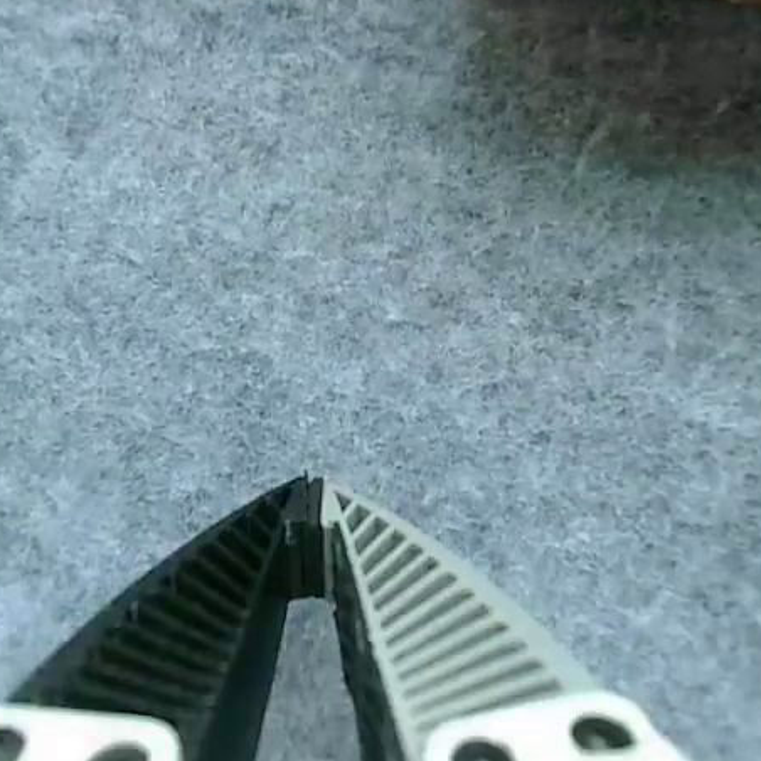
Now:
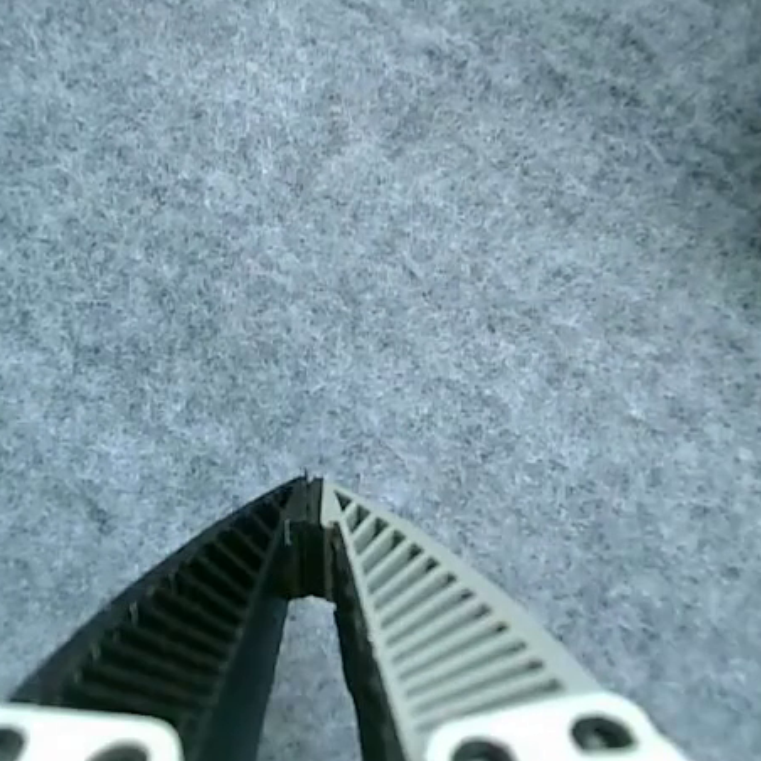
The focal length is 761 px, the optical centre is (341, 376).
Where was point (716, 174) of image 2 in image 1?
[406, 52]
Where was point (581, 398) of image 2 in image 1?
[343, 321]
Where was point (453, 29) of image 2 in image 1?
[98, 7]
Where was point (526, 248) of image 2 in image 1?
[240, 195]
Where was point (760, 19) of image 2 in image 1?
out of view
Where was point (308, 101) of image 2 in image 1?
out of view
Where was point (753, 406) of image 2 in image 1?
[516, 268]
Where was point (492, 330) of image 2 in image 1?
[234, 287]
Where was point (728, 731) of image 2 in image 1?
[594, 593]
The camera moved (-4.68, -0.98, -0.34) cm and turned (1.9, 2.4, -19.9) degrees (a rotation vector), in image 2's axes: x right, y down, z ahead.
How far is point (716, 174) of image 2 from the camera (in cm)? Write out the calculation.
Same point in image 1: (406, 52)
Lens distortion: small
Without the rotation = (406, 52) rotated by (-1.9, -2.4, 19.9) degrees = (474, 118)
Shift in x = 474 − 716 = -242 px
Pixels from centre = 474 − 341 = 133 px
Depth = (focal length × move right − pixels from centre × move ahead) ÷ shift = (761 × (-4.68) − 133 × (-0.34)) ÷ (-242) = (-3561.48 − (-45.22)) ÷ (-242) = -3516.26 ÷ (-242) = 14.5 cm
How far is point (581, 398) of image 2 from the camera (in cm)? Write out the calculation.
Same point in image 1: (343, 321)
Lens distortion: small
Without the rotation = (343, 321) rotated by (-1.9, -2.4, 19.9) degrees = (326, 344)
Shift in x = 326 − 581 = -255 px
Pixels from centre = 326 − 341 = -15 px
Depth = (focal length × move right − pixels from centre × move ahead) ÷ shift = (761 × (-4.68) − (-15) × (-0.34)) ÷ (-255) = (-3561.48 − 5.1) ÷ (-255) = -3566.58 ÷ (-255) = 14.0 cm
